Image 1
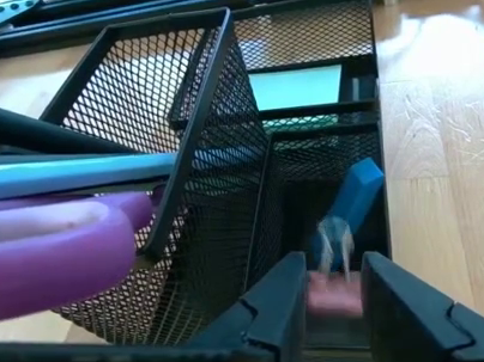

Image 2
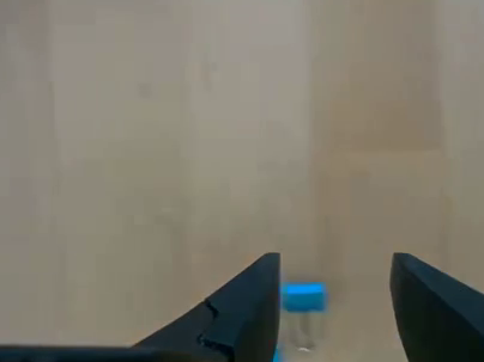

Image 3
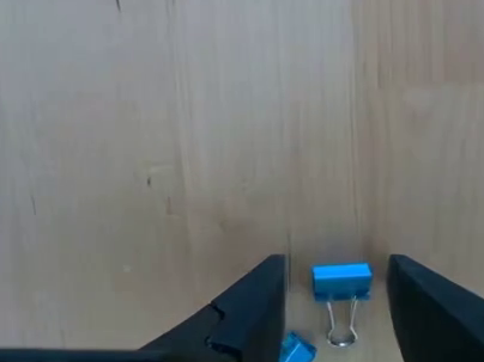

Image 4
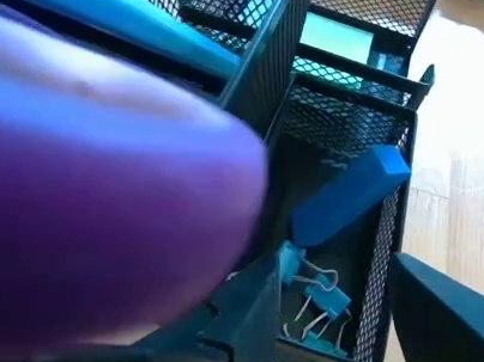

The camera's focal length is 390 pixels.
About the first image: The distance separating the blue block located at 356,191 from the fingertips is 2.3 inches.
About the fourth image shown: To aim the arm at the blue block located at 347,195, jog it 0.4 inches to the right and 0.4 inches up.
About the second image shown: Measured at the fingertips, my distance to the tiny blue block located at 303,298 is 1.6 inches.
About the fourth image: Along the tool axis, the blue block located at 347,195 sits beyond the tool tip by 1.5 inches.
